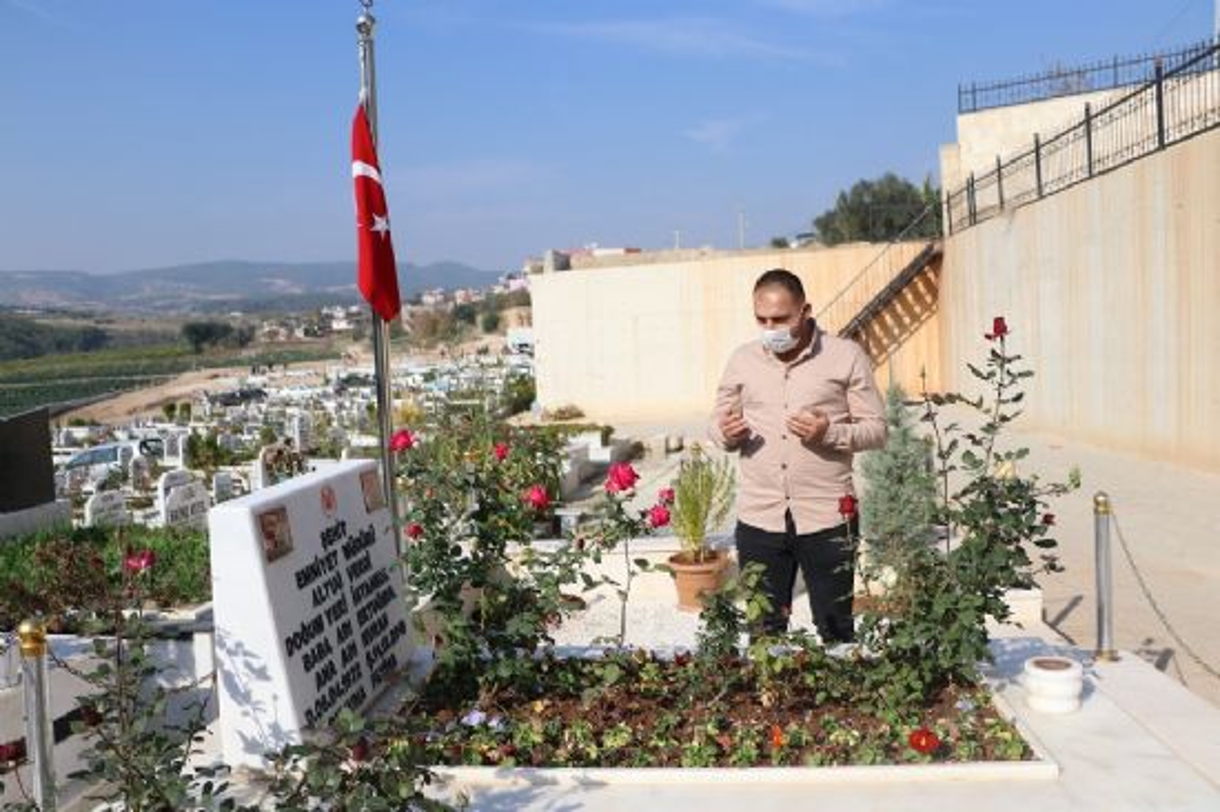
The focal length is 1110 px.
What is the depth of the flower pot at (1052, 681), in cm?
344.5
